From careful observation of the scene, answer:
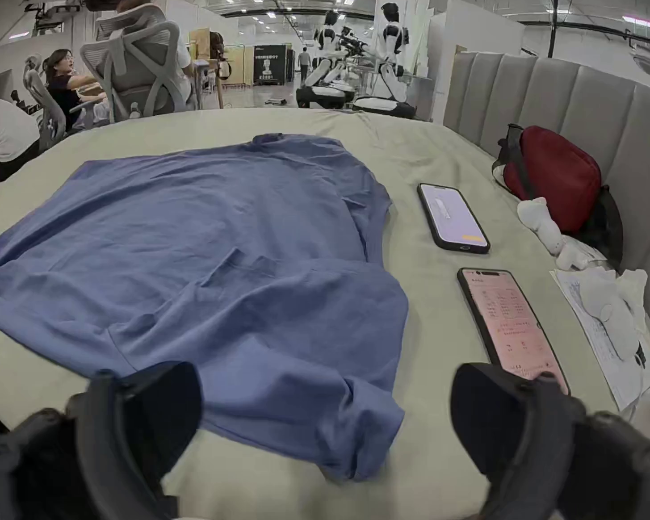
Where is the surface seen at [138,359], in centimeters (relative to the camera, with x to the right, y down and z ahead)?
(-13.9, 7.7, 14.9)

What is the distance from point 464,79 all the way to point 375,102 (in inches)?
78.55

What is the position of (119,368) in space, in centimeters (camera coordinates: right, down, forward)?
(-15.4, 8.5, 14.0)

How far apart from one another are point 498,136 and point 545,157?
1.025 feet

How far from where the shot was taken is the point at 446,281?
0.786 ft

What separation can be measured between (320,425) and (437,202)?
329mm

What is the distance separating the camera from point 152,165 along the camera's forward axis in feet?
1.307

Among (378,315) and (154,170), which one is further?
(154,170)

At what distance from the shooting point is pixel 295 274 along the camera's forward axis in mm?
215

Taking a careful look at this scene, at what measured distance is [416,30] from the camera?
7.338ft

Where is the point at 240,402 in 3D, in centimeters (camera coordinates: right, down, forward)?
(-5.2, 8.9, 13.8)

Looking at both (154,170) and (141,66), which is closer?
(154,170)

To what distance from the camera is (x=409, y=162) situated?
476 mm

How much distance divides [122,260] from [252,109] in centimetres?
88.7

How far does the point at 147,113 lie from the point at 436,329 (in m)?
1.410

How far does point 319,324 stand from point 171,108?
1389 mm

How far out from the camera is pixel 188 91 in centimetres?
105.1

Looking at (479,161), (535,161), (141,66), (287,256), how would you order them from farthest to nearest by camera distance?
(141,66) → (479,161) → (535,161) → (287,256)

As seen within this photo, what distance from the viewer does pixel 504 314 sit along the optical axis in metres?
0.199

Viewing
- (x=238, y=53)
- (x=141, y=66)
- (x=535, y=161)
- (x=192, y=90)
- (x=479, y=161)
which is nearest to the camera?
(x=535, y=161)

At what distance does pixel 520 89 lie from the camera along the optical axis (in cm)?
44.5

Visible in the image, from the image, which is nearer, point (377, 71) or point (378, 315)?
point (378, 315)

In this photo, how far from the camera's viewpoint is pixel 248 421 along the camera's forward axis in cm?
13.4
